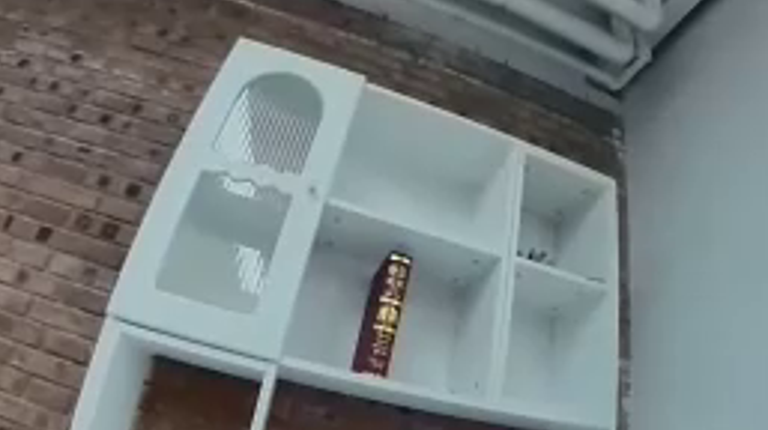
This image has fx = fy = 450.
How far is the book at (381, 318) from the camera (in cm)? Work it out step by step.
Actual span ≈ 25.6 cm
Edges: (369, 375), (397, 253)
Span in the image = sqrt((397 - 369)^2 + (375 - 253)^2) = 125 px
Depth = focal length * actual span / span in the image = 450 * 25.6 / 125 = 92.2 cm
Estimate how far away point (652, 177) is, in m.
1.50
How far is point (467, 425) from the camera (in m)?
1.10
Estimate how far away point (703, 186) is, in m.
1.27
